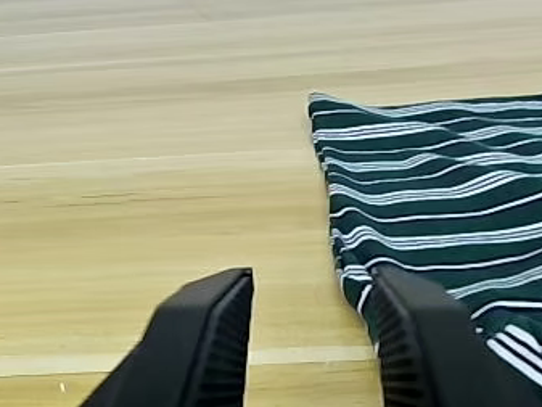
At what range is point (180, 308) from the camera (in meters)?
0.07

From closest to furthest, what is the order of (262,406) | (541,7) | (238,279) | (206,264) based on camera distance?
(238,279), (262,406), (206,264), (541,7)

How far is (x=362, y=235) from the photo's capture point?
0.20 meters

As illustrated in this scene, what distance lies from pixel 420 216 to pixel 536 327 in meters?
0.09

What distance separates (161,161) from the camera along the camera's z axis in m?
0.29

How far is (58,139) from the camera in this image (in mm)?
317

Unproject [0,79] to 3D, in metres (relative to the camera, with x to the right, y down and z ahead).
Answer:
(-0.215, -0.098, 0.409)

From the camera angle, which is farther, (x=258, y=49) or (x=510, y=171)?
(x=258, y=49)

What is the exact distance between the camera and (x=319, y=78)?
14.35 inches

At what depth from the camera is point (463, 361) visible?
6.2 cm

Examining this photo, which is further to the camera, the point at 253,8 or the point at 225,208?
the point at 253,8

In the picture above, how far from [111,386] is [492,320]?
0.437 ft

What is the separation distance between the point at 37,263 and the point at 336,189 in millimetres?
140

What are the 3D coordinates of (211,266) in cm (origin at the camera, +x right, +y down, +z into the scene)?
(-2.6, 2.7, 20.9)

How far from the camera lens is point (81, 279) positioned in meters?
0.21

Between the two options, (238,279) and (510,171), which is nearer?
(238,279)

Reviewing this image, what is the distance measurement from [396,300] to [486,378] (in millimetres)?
20

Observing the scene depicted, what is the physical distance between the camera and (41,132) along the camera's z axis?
0.33 metres

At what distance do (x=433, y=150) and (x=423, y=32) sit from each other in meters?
0.21

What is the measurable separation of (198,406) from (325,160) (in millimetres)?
211

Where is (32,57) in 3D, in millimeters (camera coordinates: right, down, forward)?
(-208, -127, 447)

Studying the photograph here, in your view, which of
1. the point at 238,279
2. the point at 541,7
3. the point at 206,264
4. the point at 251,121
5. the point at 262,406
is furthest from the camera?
the point at 541,7

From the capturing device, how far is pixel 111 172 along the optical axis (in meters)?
0.28
